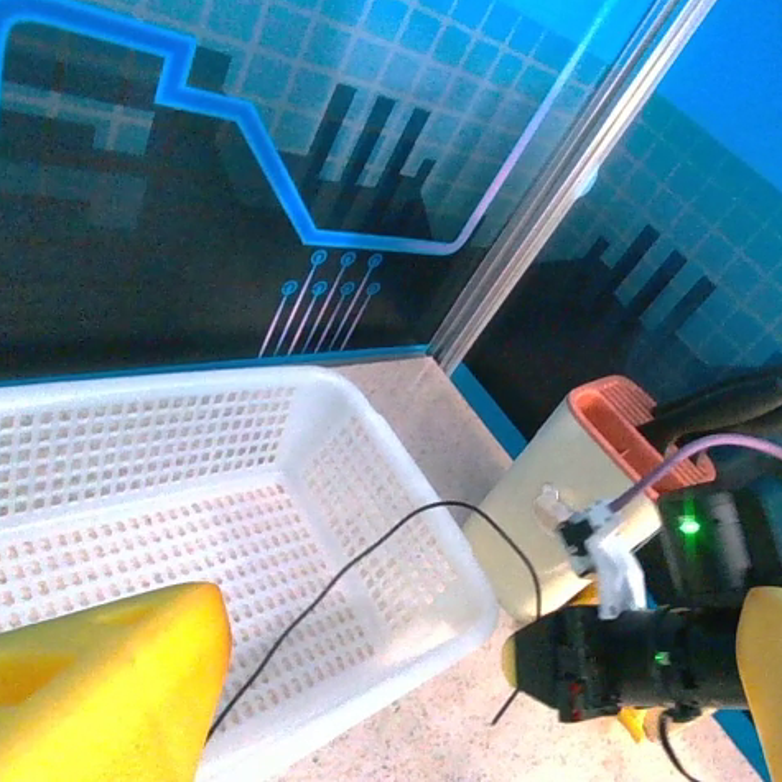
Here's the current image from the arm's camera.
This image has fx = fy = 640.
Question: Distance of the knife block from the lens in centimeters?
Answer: 51.6 cm

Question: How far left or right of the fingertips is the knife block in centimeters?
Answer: 8.8 cm to the right

